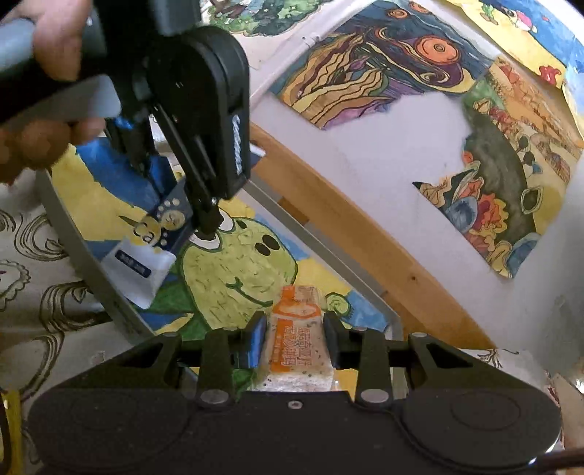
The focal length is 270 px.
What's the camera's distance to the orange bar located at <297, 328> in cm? 13
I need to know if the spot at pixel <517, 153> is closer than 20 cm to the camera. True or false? False.
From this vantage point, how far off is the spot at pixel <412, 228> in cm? 39
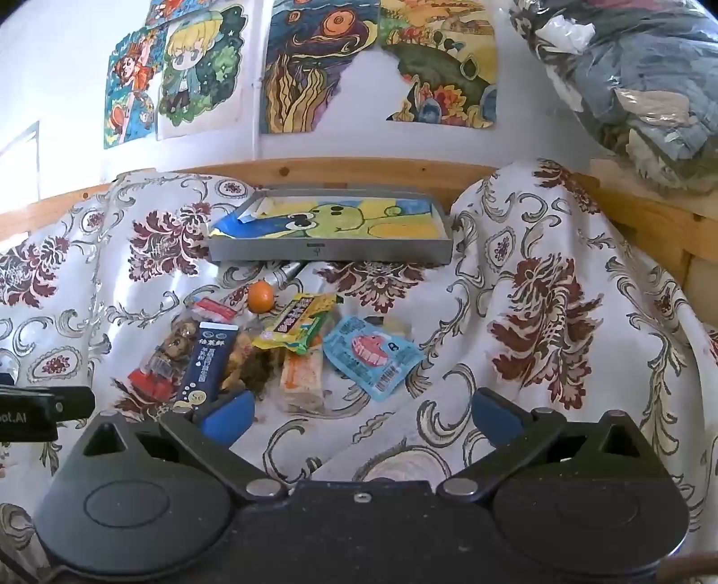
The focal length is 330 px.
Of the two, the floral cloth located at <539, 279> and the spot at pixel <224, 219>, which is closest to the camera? floral cloth located at <539, 279>
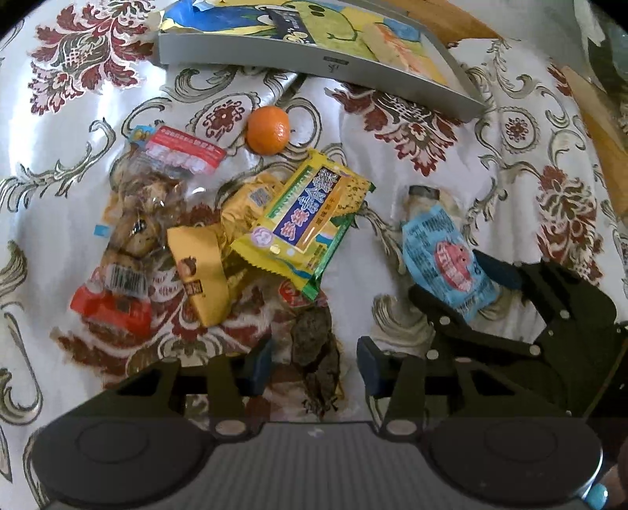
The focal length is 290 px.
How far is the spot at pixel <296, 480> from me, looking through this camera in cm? 4
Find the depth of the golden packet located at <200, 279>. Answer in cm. 16
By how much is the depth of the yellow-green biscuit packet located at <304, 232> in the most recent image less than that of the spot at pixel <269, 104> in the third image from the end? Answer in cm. 26
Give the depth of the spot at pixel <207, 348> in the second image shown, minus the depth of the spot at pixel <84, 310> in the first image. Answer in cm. 18
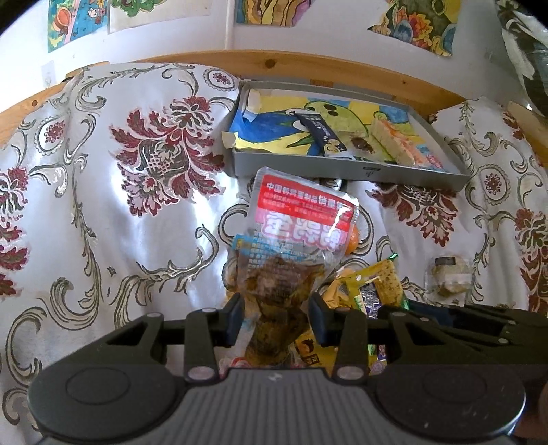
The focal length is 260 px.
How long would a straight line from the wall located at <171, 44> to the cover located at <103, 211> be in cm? 46
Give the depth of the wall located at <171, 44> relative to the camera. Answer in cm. 41
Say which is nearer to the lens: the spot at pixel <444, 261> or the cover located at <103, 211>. cover located at <103, 211>
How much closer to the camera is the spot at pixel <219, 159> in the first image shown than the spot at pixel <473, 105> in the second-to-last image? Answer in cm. 13
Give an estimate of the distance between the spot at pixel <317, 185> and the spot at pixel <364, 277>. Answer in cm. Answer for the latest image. 13
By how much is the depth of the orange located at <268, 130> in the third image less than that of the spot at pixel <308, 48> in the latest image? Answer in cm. 25
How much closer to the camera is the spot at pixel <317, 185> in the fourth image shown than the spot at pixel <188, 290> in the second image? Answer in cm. 30
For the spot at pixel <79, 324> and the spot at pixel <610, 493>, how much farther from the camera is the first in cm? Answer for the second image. 28
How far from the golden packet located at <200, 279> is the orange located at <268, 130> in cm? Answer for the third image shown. 11
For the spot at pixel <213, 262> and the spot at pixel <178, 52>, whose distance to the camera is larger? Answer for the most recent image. spot at pixel <178, 52>
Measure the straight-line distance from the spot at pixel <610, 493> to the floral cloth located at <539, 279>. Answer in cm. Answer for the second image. 31
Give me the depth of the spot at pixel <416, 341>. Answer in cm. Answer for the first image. 8
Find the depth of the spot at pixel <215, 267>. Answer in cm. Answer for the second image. 47
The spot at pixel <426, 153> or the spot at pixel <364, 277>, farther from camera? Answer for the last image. spot at pixel <426, 153>
